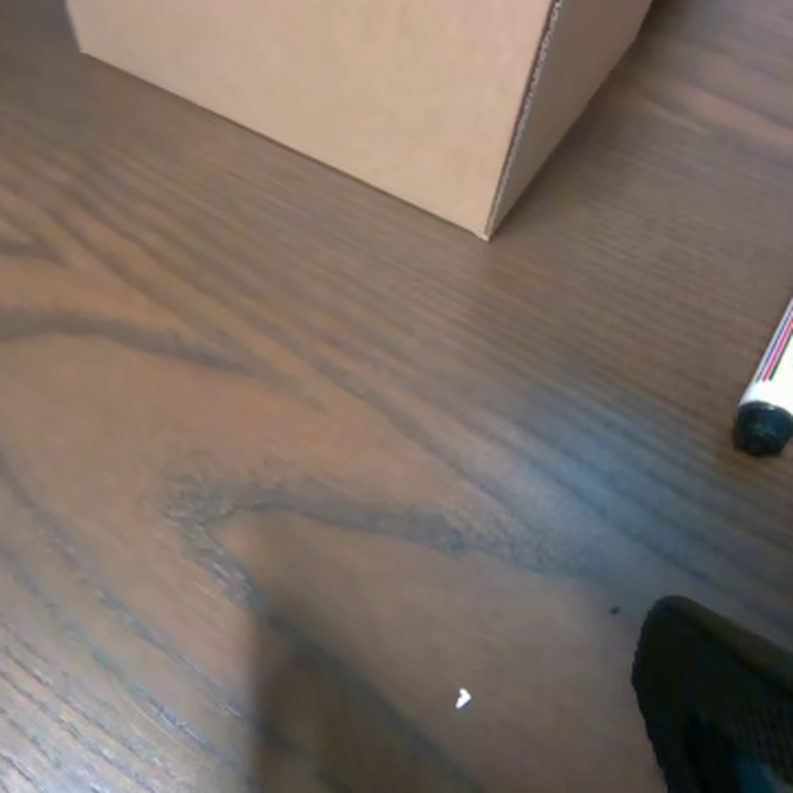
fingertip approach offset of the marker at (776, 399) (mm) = 103
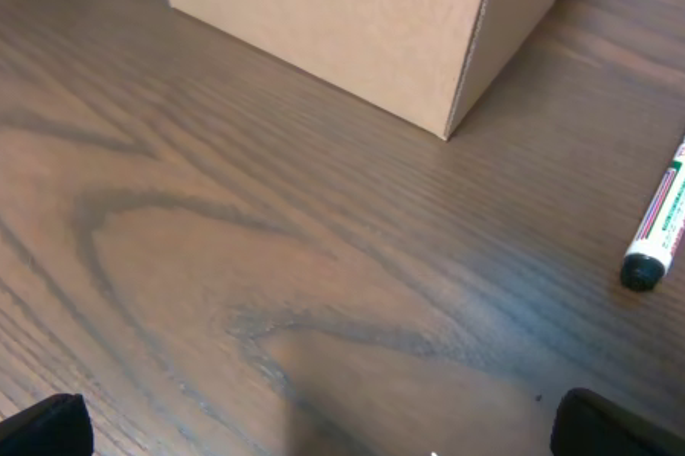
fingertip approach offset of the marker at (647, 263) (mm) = 101
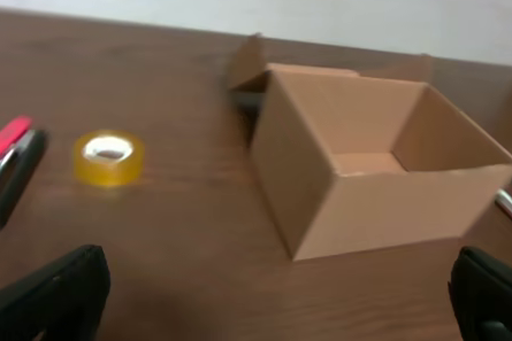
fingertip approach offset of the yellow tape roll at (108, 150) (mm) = 217
